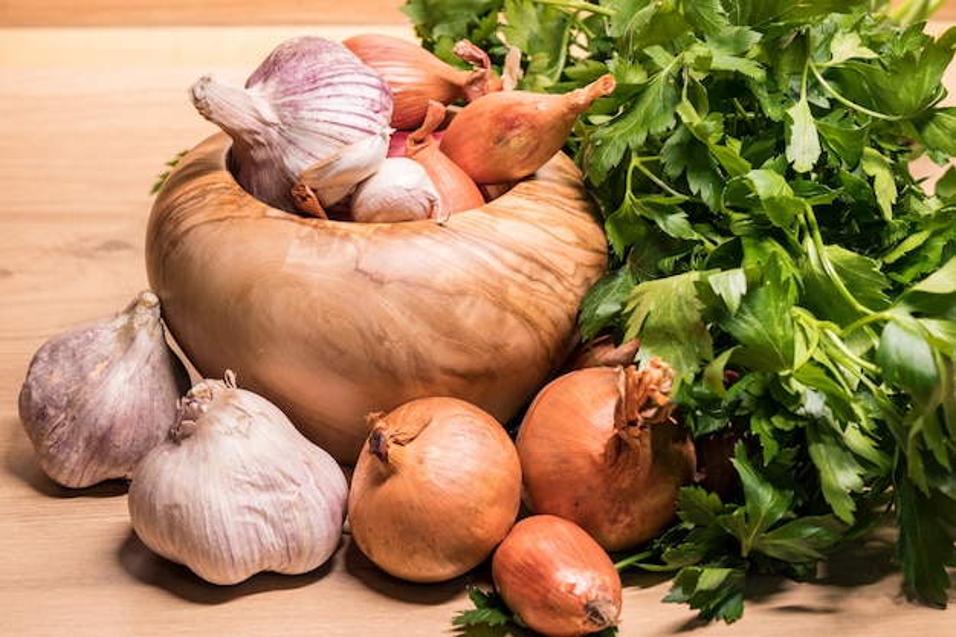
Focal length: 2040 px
width of the onion near 607,452: 2 in
max dimension of the wooden mortar: 5 in
